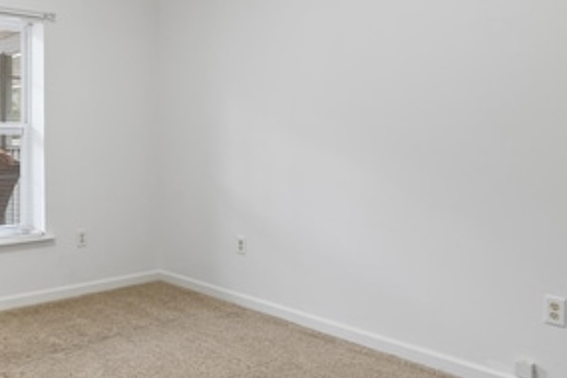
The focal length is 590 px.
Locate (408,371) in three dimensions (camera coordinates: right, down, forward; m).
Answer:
(0.53, 0.82, 2.99)

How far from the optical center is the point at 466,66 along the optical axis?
2.82 metres

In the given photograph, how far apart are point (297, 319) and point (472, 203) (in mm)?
1209

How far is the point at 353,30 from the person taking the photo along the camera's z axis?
10.4ft

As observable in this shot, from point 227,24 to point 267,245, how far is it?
1.41m

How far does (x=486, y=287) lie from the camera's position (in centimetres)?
287

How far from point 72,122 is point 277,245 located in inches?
60.7

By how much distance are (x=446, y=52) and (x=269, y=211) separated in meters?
1.35

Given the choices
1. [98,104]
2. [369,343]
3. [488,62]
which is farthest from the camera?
[98,104]

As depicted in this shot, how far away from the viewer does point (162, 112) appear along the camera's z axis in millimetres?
4211

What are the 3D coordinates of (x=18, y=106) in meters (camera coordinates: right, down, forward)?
(-1.74, -0.54, 3.61)

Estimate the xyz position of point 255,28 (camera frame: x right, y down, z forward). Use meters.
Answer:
(-0.18, -0.98, 3.59)

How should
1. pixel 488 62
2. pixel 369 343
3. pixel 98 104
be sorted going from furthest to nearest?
1. pixel 98 104
2. pixel 369 343
3. pixel 488 62

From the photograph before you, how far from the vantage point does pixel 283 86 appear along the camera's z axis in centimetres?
348

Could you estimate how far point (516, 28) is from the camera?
2.67 m

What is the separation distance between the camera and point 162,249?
431 centimetres

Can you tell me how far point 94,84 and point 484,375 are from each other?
2.74m

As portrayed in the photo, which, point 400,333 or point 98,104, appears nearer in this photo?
point 400,333

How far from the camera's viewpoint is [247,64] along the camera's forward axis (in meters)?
3.65

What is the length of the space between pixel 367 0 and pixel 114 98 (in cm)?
182

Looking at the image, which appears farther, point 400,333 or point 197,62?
point 197,62

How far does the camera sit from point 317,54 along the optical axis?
3320mm
